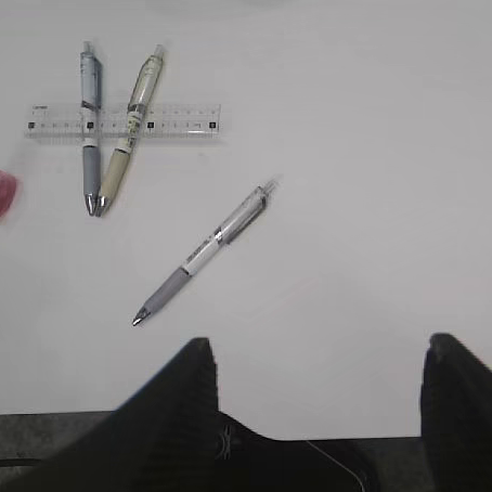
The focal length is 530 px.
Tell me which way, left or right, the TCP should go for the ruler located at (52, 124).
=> Going by the photo, left.
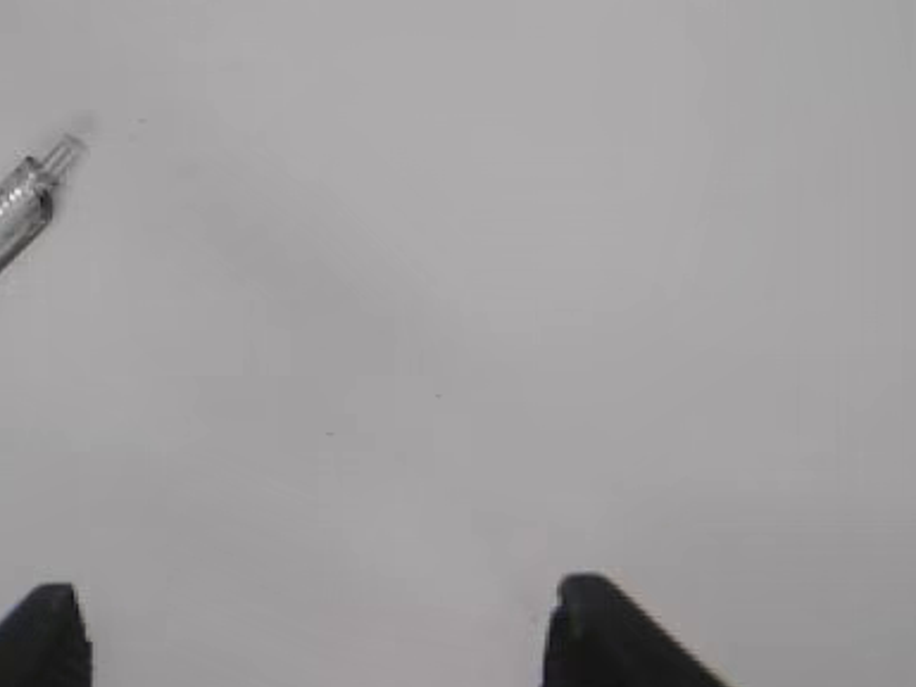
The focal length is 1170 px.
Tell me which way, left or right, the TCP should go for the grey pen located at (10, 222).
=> Going by the photo, left.
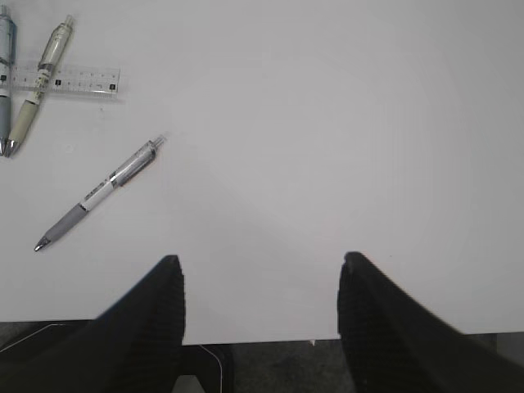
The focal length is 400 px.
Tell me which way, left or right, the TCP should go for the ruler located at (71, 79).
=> Going by the photo, left.
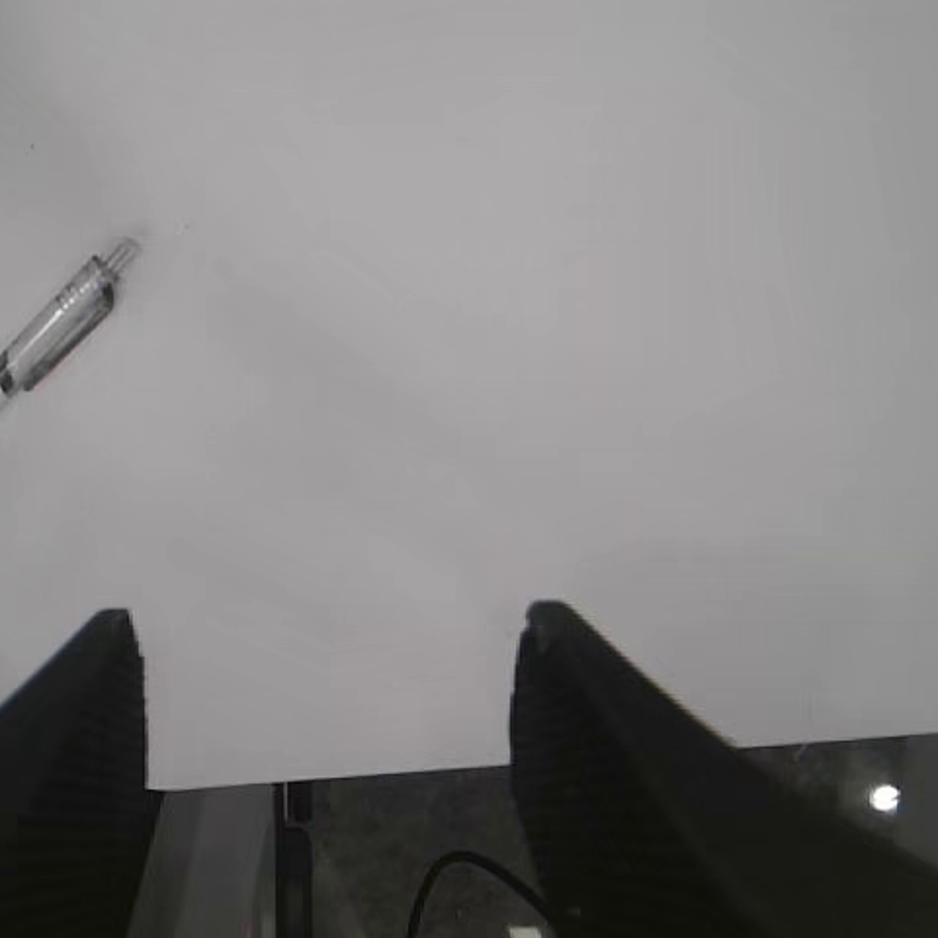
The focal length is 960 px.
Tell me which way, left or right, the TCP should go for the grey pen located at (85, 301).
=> Going by the photo, left.
